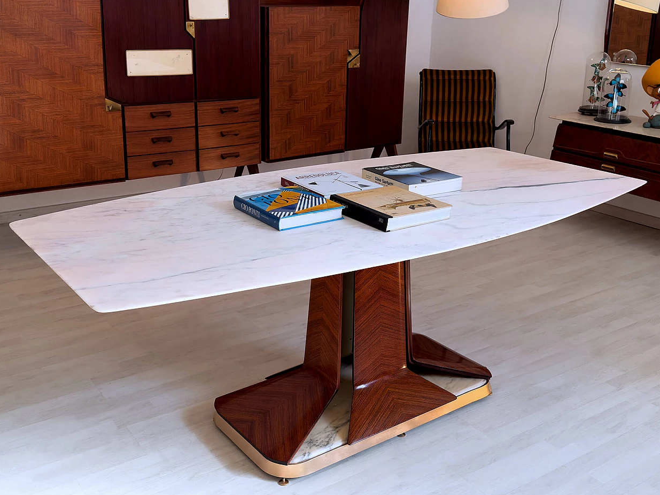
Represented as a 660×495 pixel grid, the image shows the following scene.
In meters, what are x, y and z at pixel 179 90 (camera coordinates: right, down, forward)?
(-0.82, -0.85, 3.65)

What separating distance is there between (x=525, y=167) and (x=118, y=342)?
169cm

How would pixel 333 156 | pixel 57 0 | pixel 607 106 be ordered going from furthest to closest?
pixel 333 156 → pixel 607 106 → pixel 57 0

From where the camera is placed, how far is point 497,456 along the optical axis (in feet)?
6.54

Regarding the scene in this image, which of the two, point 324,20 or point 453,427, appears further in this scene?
point 324,20

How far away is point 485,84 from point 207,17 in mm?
2101

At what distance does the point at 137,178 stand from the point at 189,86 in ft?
1.96

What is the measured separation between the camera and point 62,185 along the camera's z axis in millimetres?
3497

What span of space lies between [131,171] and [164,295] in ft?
8.14

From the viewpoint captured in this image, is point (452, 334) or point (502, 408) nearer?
point (502, 408)

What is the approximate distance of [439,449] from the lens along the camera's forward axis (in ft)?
6.63

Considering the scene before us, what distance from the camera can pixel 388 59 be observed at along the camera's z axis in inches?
173

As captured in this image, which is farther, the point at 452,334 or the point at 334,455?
the point at 452,334

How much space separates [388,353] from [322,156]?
3006 millimetres

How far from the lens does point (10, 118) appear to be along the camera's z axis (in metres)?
3.25

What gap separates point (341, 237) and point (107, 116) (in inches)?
88.8

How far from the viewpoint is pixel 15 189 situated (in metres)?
3.36

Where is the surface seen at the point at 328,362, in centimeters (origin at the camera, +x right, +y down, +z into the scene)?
(0, 36, 208)

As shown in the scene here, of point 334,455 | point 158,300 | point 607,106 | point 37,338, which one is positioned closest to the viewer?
point 158,300

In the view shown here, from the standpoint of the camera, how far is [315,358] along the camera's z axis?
84.5 inches

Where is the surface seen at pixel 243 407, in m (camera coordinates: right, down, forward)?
(-0.27, 0.50, 2.08)

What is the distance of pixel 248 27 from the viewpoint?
3761mm

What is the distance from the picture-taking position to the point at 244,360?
2501mm
